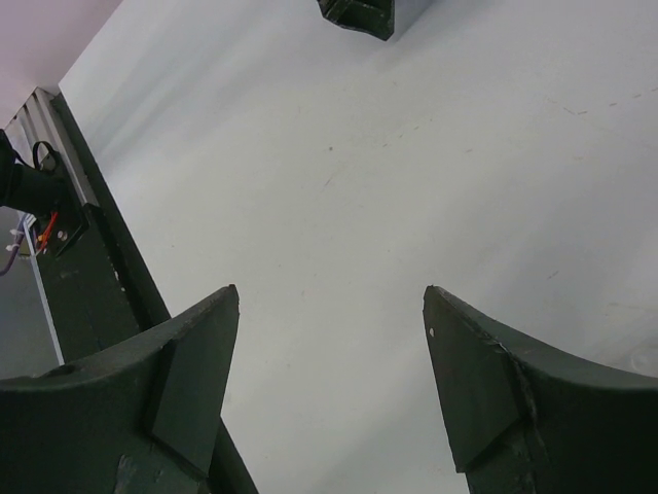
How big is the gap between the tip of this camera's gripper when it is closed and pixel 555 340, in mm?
193

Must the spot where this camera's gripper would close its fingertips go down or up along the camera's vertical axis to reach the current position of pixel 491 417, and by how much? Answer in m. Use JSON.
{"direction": "down", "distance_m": 0.019}

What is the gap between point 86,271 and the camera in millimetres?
521

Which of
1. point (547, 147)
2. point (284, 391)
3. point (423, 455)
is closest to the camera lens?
point (423, 455)

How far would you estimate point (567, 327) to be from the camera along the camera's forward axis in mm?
263

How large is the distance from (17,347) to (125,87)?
16.06 inches

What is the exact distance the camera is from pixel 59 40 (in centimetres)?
72.0

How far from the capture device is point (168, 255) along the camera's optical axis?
0.465 meters

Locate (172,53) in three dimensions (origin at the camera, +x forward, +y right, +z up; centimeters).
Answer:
(58.6, -23.8, 28.9)

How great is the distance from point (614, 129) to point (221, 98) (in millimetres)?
418

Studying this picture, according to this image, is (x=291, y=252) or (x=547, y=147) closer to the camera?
(x=547, y=147)

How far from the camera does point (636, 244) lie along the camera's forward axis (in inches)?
10.18

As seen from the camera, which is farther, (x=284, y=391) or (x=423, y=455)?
(x=284, y=391)

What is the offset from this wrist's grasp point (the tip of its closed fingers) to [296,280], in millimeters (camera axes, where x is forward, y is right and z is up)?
(223, -33, -12)

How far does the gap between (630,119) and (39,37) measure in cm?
89.0

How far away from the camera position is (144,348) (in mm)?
89

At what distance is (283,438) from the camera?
1.099 feet

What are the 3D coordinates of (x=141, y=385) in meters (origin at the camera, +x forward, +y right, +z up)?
(0.075, -0.036, -0.025)

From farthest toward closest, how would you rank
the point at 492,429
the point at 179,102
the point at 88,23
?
the point at 88,23 → the point at 179,102 → the point at 492,429

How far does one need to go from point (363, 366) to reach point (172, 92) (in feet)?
1.526

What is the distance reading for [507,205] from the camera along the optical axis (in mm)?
304

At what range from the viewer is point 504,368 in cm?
8.0

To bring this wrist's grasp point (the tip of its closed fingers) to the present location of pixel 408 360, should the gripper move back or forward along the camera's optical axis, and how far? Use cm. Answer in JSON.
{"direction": "forward", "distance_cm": 15.5}

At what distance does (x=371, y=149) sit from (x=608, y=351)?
24.3 cm

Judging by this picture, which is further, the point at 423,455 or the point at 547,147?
the point at 547,147

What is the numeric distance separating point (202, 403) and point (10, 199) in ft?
1.951

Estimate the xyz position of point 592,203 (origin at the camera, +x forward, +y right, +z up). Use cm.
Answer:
(27.7, 18.0, 3.2)
